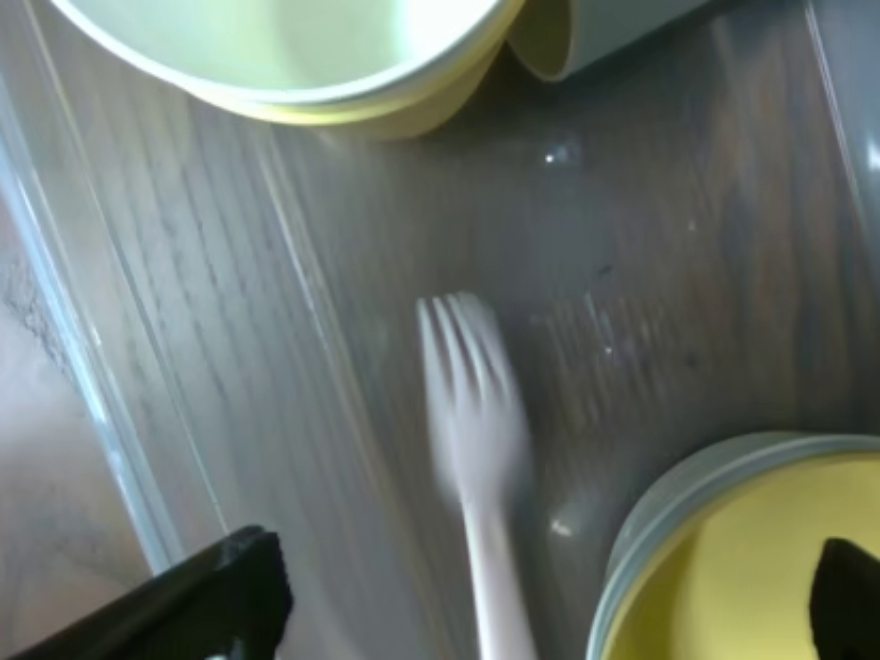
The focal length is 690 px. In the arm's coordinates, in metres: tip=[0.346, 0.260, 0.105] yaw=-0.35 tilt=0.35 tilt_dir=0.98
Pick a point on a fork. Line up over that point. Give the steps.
Fork: at (476, 416)
Spot straight below the gripper: (506, 418)
Offset right in the picture ≈ -0.010 m
Offset up in the picture ≈ 0.001 m
Picture right, in the arm's axes = (cos(yaw), sin(yaw)) = (cos(-0.35), sin(-0.35)) = (0.939, -0.343)
Picture up, in the arm's axes = (-sin(yaw), cos(yaw)) = (0.343, 0.939)
Move = offset right × picture right + offset up × picture up = -0.010 × (0.939, -0.343) + 0.001 × (0.343, 0.939) = (-0.009, 0.004) m
Target = tip + move = (0.346, 0.260) + (-0.009, 0.004) = (0.337, 0.264) m
Length of the move = √((-0.009)² + 0.004²) = 0.010 m
Lined up before the move (within 0.02 m)? 0.010 < 0.02, so yes
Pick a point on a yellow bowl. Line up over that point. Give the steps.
Yellow bowl: at (699, 641)
Spot straight below the gripper: (506, 418)
Offset right in the picture ≈ 0.058 m
Offset up in the picture ≈ -0.066 m
Picture right, in the arm's axes = (cos(yaw), sin(yaw)) = (cos(-0.35), sin(-0.35)) = (0.939, -0.343)
Picture up, in the arm's axes = (-sin(yaw), cos(yaw)) = (0.343, 0.939)
Move = offset right × picture right + offset up × picture up = 0.058 × (0.939, -0.343) + (-0.066) × (0.343, 0.939) = (0.032, -0.082) m
Target = tip + move = (0.346, 0.260) + (0.032, -0.082) = (0.378, 0.178) m
Length of the move = √(0.032² + (-0.082)²) = 0.088 m
Lined up before the move (within 0.02 m)? 0.088 ≥ 0.02, so no
